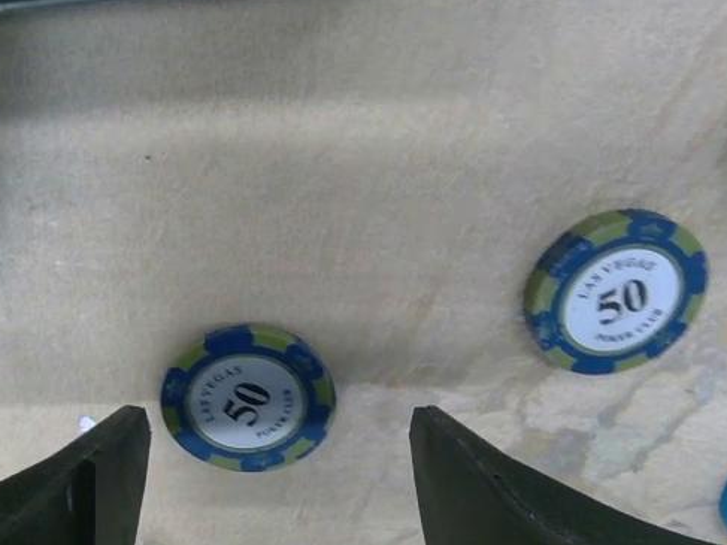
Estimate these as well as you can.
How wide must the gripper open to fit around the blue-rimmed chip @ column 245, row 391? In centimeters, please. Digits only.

4.1

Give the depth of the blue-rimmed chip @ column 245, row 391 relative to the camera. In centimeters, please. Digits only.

15.2

